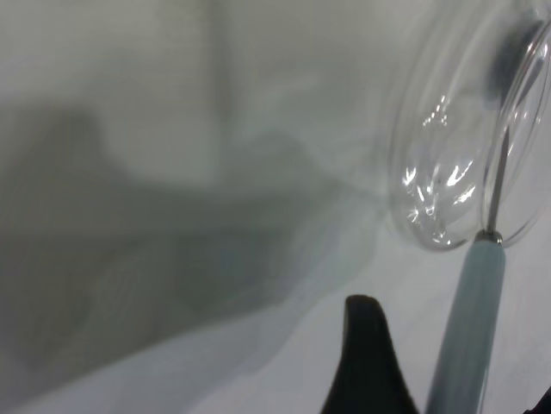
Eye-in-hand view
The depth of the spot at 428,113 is 7 in.
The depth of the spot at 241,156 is 4 in.
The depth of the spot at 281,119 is 5 in.
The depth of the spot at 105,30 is 3 in.
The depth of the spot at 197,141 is 4 in.
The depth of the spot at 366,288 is 7 in.
